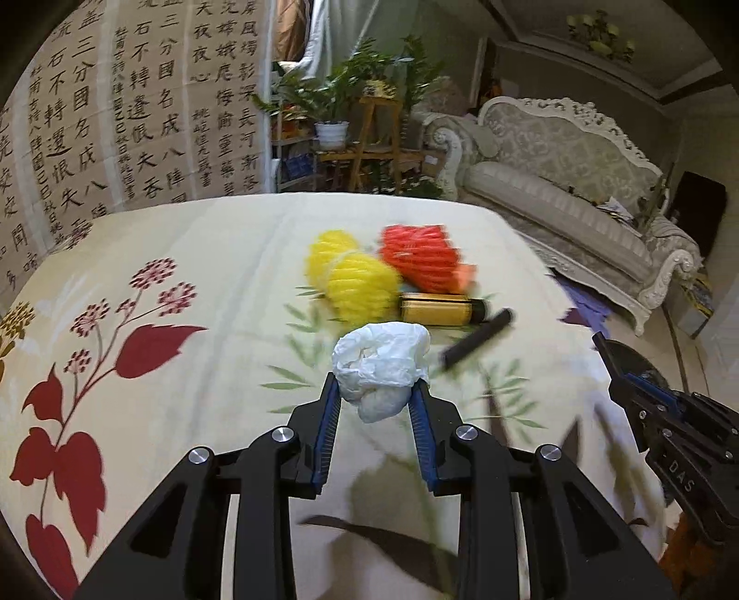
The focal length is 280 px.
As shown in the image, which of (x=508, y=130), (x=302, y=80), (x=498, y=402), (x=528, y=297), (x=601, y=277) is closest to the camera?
(x=498, y=402)

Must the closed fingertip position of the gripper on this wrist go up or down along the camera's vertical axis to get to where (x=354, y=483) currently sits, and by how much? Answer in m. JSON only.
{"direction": "down", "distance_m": 0.055}

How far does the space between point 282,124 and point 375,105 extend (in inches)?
18.91

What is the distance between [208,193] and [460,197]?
139.6 cm

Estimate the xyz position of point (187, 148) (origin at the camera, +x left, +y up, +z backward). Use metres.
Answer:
(0.649, 0.563, -0.707)

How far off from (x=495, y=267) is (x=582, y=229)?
1403 mm

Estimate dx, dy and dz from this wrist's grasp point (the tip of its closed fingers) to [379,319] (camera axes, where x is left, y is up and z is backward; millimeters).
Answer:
(-5, 29, -71)

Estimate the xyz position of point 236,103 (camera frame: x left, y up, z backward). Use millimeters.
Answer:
(507, 765, -748)

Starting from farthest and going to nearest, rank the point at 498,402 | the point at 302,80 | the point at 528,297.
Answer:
the point at 302,80 > the point at 528,297 > the point at 498,402

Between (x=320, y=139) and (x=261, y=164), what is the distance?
32.0 centimetres

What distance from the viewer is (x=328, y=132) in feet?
3.63

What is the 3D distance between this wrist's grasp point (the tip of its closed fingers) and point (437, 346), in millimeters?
86

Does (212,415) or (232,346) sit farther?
(232,346)

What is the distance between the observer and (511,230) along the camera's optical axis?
373 mm

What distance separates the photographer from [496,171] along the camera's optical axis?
139.8cm

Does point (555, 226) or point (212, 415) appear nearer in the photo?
point (212, 415)

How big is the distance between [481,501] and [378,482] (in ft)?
0.31

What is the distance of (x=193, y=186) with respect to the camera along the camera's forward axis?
0.81m

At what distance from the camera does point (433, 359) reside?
193 millimetres

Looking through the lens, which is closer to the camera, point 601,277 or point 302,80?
point 302,80

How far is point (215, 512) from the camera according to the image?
1.96 inches

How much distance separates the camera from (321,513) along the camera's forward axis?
11.3 centimetres

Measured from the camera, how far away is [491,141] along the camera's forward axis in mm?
1654

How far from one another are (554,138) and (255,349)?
7.607ft

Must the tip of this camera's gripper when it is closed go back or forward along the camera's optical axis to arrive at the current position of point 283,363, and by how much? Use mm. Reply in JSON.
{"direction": "forward", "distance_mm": 47}

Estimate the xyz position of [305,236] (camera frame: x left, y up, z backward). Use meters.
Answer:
(0.075, 0.082, -0.298)

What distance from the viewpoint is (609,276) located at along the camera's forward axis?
3.959ft
